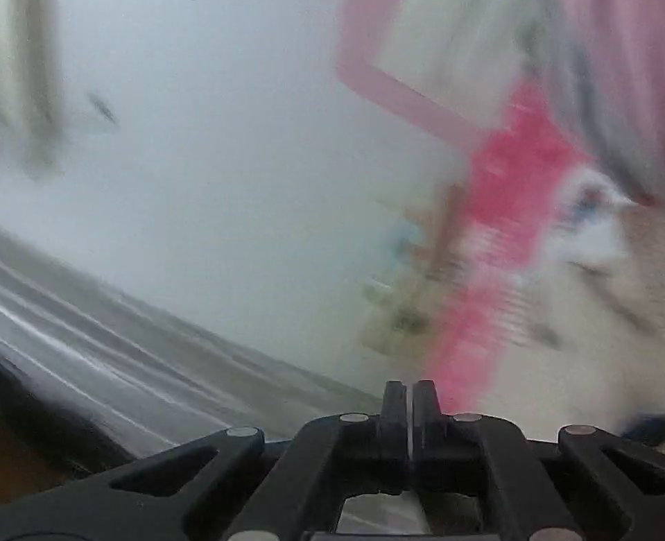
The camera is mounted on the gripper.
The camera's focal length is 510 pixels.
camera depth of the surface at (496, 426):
9cm
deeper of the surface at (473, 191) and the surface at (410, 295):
the surface at (410, 295)
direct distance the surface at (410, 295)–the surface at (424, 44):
72cm
